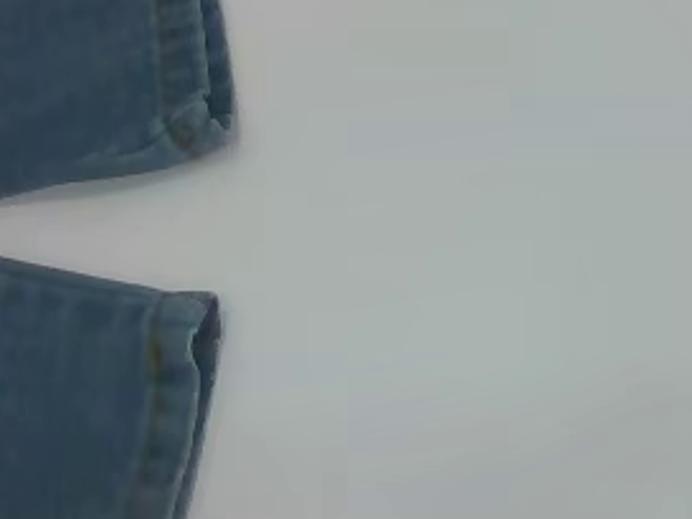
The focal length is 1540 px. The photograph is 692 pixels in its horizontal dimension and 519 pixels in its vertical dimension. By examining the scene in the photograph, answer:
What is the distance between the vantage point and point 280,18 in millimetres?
576

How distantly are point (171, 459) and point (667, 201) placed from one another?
0.593 feet

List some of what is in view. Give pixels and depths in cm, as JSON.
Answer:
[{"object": "leg hems", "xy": [166, 462], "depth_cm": 47.0}]

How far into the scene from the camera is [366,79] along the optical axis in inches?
21.77

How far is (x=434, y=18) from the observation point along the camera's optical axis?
56.7 centimetres

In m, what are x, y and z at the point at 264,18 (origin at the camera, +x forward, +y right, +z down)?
(0.577, -0.029, -0.088)

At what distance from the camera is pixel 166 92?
564 millimetres

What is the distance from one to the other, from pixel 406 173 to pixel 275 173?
0.148ft

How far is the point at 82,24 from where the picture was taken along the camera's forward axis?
1.937 feet

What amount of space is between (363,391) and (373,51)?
0.143m

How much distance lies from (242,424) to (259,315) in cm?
4.1

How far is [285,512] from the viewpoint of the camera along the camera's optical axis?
0.454 meters

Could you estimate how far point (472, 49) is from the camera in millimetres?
555

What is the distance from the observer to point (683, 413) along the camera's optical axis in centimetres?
45.6

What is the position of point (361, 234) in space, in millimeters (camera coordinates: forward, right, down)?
(512, 5, -8)
